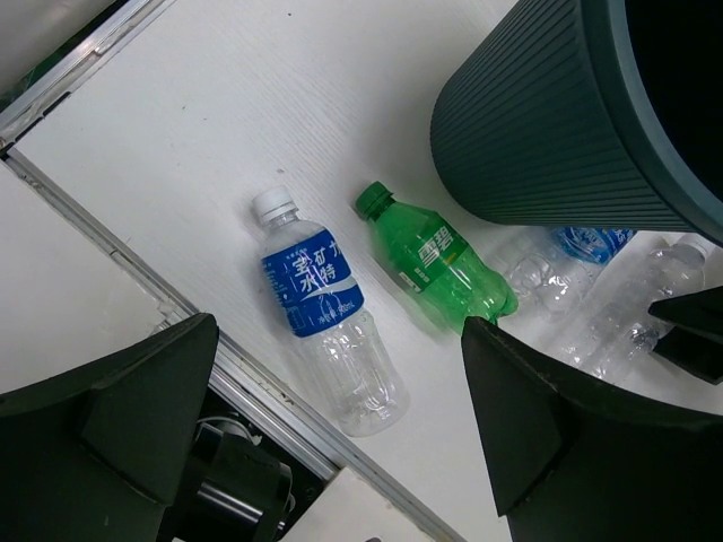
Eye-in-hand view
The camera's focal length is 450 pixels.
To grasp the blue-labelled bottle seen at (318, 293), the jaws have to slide left.
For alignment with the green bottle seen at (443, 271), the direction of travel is right.
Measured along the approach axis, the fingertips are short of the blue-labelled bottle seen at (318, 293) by 4.7 in.
